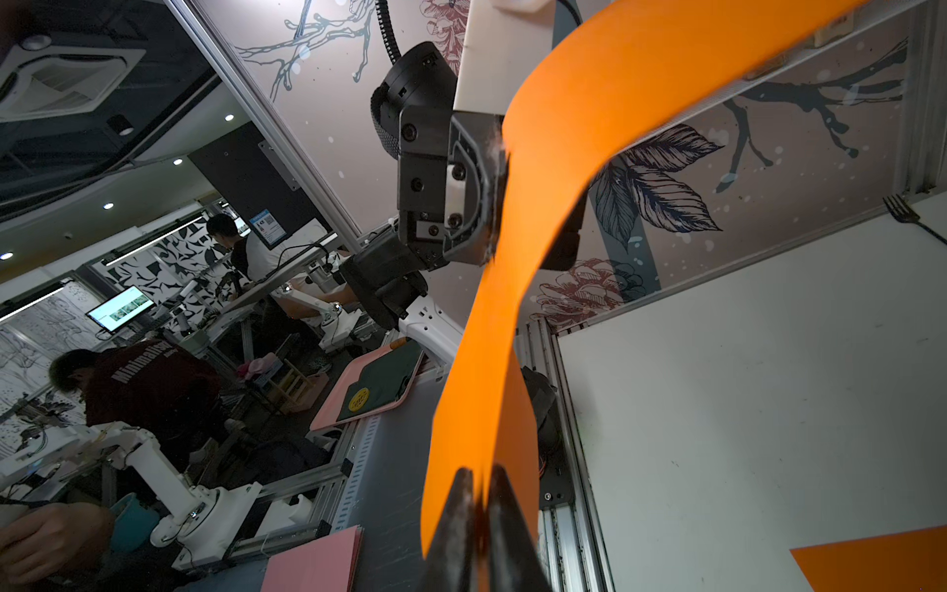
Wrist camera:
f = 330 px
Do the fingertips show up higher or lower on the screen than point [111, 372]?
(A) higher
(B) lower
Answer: B
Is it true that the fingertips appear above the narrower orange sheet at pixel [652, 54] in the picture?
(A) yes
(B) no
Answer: B
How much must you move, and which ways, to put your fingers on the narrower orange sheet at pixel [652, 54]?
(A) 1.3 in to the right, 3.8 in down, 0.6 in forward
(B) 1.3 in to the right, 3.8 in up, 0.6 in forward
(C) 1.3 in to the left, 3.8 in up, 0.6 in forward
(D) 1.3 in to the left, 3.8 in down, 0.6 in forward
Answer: B
